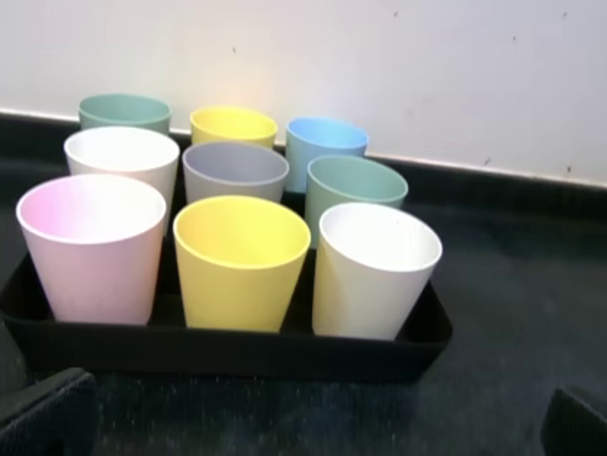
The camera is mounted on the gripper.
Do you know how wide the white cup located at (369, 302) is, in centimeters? Around 6.3 centimeters across.
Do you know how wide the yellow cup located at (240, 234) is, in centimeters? Around 6.5 centimeters across.
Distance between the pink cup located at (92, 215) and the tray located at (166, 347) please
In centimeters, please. 9.4 centimeters
